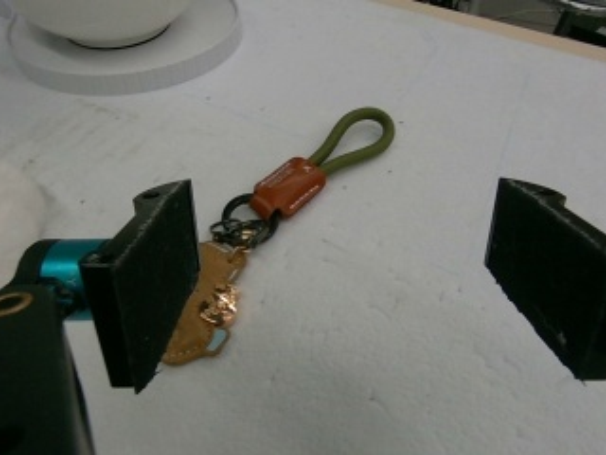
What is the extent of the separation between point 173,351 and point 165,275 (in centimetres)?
7.8

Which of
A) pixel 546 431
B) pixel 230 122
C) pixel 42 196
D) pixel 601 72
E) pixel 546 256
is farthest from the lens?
pixel 601 72

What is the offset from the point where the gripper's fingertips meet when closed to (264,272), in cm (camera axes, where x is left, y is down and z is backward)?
(2.8, 1.3, -6.9)

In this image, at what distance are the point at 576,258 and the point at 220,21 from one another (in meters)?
0.303

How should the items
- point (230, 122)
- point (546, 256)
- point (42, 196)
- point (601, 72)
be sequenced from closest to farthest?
point (546, 256), point (42, 196), point (230, 122), point (601, 72)

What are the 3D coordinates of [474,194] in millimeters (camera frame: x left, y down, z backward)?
(-89, -17, -213)

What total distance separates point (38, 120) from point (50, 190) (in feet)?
0.218

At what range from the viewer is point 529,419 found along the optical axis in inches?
5.60

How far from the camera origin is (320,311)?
6.67 inches

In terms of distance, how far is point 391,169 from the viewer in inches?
8.83

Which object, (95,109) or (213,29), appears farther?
(213,29)

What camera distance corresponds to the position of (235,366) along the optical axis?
15.4 centimetres

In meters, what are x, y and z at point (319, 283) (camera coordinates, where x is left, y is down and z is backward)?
(-0.007, 0.024, -0.178)

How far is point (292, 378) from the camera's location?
0.152 meters

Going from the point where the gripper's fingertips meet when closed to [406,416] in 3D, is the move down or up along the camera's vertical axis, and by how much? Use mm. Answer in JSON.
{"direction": "down", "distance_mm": 60}

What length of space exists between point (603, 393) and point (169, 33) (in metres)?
0.324

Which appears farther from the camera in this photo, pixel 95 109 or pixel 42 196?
pixel 95 109

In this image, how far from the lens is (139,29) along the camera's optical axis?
0.884 feet

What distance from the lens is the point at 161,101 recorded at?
264mm

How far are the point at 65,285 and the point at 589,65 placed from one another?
36.2 centimetres

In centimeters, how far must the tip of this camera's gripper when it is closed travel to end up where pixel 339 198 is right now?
10.1

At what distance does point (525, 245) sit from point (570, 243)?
0.55 inches

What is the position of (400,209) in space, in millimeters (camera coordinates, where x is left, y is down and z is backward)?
(-49, -9, -206)

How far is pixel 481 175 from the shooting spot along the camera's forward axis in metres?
0.222

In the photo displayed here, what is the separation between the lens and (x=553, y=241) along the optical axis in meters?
0.085

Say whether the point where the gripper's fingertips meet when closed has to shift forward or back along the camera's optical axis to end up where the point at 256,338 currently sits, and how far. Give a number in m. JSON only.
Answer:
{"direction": "forward", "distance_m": 0.049}

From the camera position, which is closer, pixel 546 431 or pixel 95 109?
pixel 546 431
